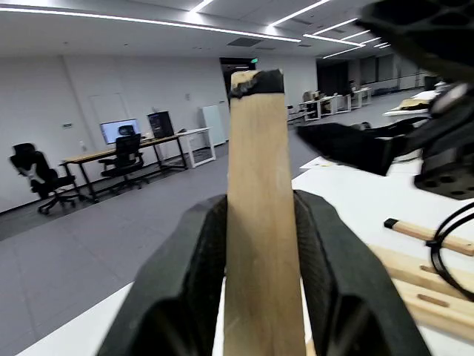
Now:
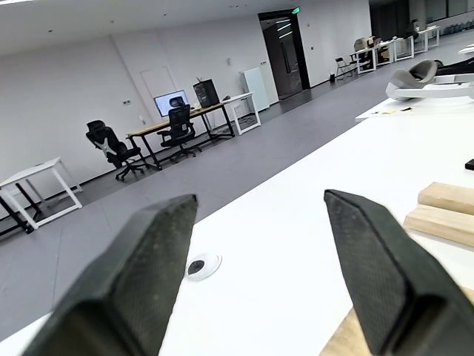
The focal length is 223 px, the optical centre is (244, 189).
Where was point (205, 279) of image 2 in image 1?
hidden
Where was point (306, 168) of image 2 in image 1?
hidden
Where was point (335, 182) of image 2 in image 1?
hidden
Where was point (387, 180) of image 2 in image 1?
hidden
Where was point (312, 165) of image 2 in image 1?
hidden
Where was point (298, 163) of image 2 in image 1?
hidden
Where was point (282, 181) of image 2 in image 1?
hidden
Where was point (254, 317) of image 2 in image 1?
out of view
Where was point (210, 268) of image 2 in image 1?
hidden
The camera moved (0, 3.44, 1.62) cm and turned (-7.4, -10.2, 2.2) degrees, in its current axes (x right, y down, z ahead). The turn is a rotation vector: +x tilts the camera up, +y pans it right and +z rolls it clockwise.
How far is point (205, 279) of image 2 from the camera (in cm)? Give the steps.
In image 1: hidden, so can't triangulate
Depth by eye ≈ 33.3 cm
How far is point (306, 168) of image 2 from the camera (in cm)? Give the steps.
In image 1: hidden, so can't triangulate
Depth by eye ≈ 59.0 cm
